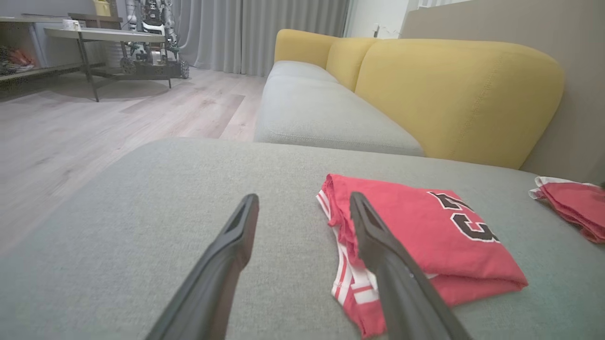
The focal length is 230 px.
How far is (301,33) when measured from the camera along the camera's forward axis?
2.526 meters

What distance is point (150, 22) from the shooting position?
2206mm

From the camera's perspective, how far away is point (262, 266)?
0.792 ft

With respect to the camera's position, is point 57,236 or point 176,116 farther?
point 176,116

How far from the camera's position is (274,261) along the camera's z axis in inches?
9.78

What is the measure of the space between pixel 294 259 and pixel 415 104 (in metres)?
0.838

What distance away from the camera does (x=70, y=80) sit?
1.981m

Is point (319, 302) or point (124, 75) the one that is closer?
point (319, 302)

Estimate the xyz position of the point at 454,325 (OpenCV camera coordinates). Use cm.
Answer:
(3.5, 3.7, 5.1)

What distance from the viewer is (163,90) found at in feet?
6.875

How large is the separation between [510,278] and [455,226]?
0.077 meters

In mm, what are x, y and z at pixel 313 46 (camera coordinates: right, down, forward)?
(141, -1267, 2489)

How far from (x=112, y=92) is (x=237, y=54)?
1.893 metres

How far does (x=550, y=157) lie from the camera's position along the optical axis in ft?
2.135

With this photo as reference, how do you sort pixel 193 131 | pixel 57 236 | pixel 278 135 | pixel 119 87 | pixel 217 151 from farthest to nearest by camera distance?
pixel 119 87
pixel 193 131
pixel 278 135
pixel 217 151
pixel 57 236

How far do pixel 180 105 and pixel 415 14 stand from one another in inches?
72.39

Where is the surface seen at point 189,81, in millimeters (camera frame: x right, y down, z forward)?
(-1227, -896, 2523)

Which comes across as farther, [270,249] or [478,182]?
[478,182]

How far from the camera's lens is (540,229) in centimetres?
35.9

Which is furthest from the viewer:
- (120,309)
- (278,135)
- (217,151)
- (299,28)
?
(299,28)

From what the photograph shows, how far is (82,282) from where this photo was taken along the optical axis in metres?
0.208

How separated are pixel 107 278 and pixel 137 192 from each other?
138 millimetres

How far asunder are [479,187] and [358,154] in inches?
9.74
